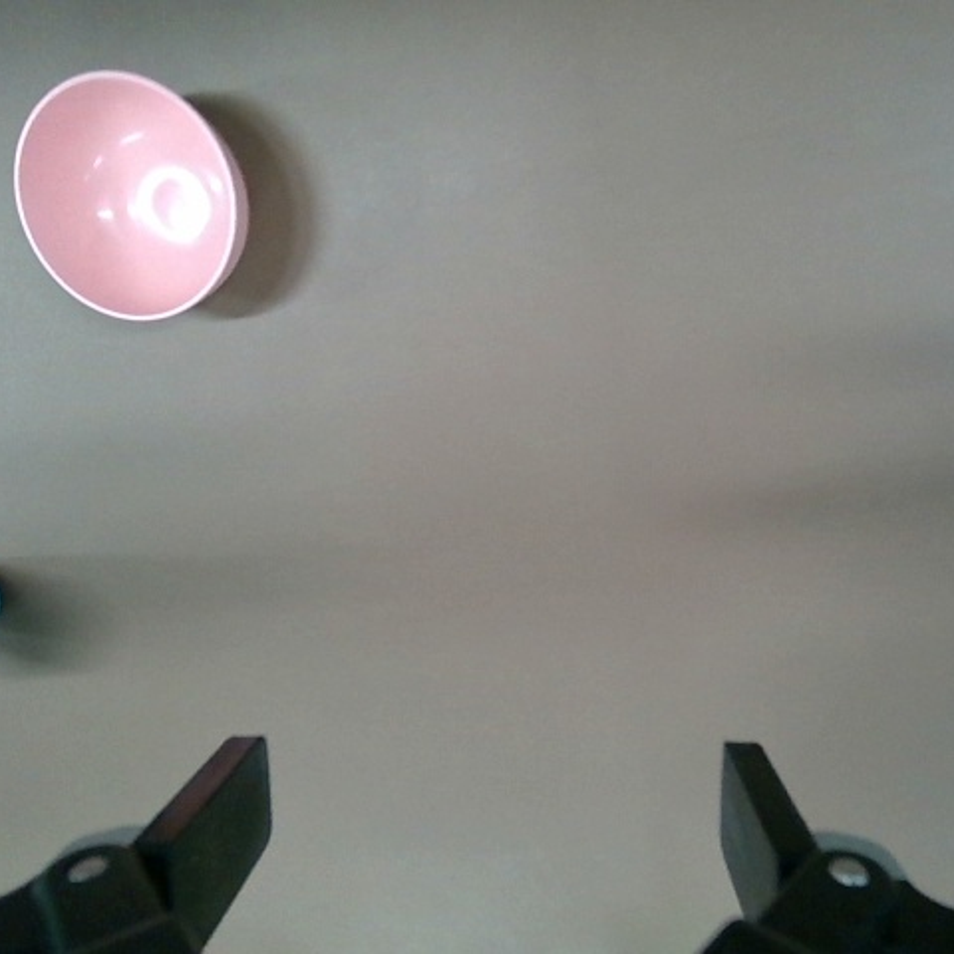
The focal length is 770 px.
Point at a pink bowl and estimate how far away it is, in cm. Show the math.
Location: (132, 197)
Endpoints: (49, 272), (201, 120)
Apparent span = √((201 − 49)² + (272 − 120)²) = 215 px
Physical span ≈ 12.8 cm
Depth = focal length × physical span / apparent span = 770 × 12.8 / 215 = 45.8 cm
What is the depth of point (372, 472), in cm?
52.9
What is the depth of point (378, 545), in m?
0.55
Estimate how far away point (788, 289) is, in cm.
46.5
